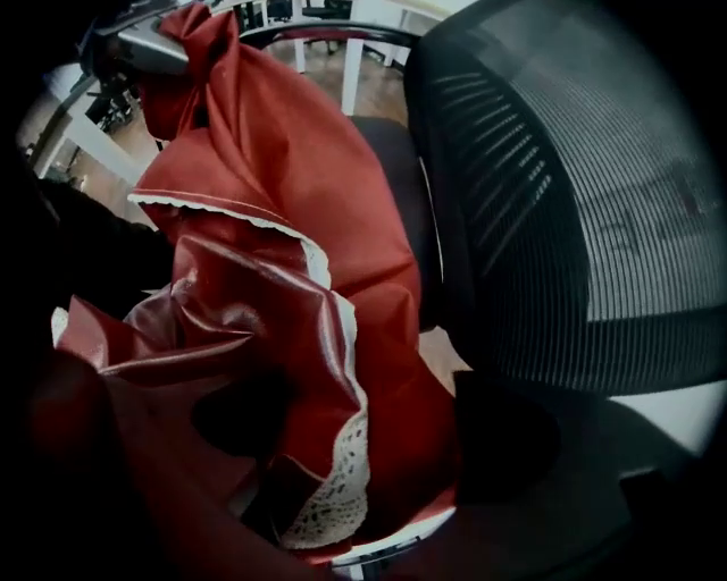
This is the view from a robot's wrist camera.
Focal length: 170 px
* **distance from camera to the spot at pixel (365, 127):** 0.311 m.
